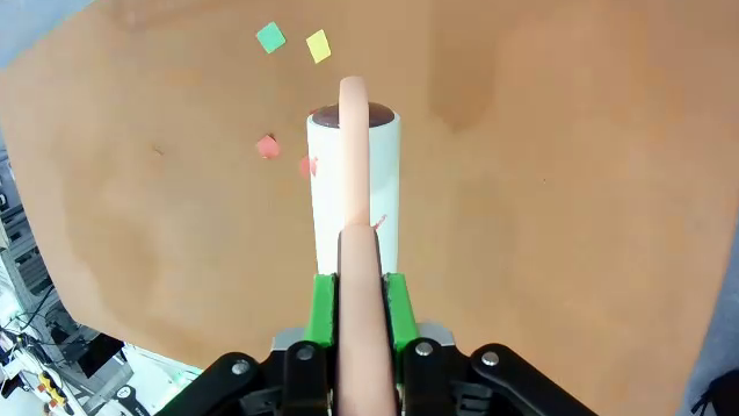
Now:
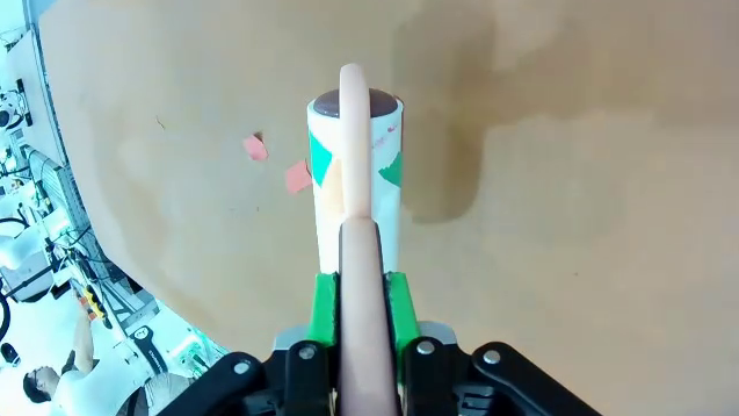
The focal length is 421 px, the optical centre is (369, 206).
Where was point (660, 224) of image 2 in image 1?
[595, 126]
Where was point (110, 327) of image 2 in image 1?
[71, 412]
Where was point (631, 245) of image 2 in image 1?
[579, 146]
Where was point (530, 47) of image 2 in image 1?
[488, 28]
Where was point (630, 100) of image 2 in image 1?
[557, 49]
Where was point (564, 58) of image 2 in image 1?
[511, 31]
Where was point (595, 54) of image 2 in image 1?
[530, 25]
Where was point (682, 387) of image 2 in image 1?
[648, 249]
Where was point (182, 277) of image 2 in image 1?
[176, 308]
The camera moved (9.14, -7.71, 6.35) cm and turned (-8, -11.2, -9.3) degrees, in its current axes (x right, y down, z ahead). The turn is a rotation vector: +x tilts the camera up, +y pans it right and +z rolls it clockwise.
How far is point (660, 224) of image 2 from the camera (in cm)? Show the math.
In image 1: (595, 126)
Lens distortion: too large to triangulate
Depth by eye ≈ 18.4 cm
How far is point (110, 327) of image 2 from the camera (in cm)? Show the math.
In image 1: (71, 412)
Lens distortion: too large to triangulate
Depth by eye ≈ 187.6 cm
